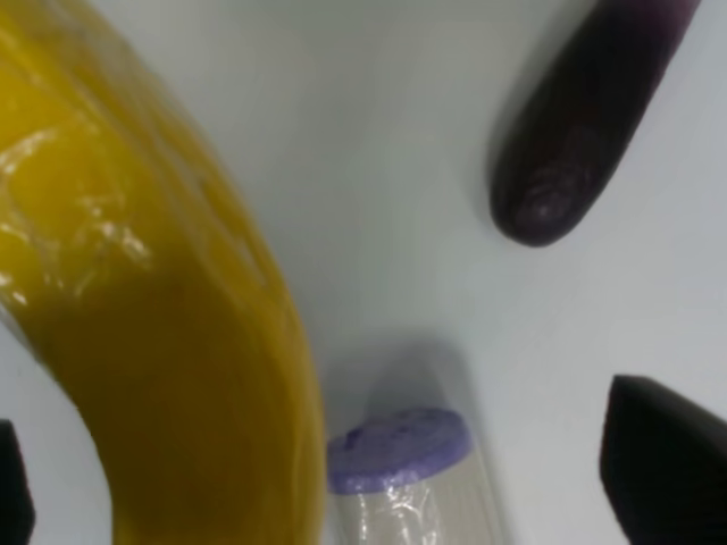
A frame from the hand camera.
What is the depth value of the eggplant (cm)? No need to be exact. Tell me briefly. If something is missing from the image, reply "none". The scene depth at the eggplant is 27 cm.
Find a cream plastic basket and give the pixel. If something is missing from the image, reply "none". none
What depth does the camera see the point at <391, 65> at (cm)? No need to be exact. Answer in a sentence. The distance between the lens and the point at <391, 65> is 30 cm.
